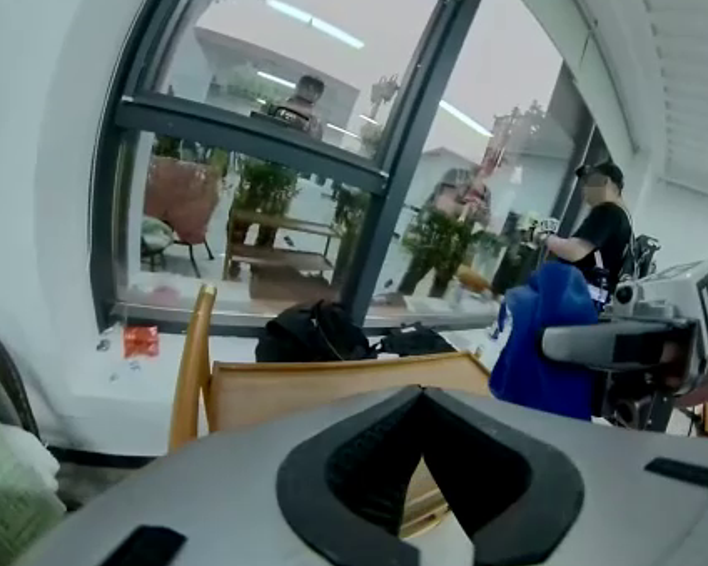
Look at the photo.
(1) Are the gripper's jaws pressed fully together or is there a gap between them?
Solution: There is a gap between the jaws.
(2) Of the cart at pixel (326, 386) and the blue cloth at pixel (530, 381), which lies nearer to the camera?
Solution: blue cloth
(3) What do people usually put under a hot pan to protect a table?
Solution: A trivet
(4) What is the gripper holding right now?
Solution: The gripper isn't holding anything.
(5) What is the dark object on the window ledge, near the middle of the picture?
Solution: It looks like a black bag or backpack.
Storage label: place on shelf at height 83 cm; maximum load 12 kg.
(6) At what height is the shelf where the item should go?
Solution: 83 cm
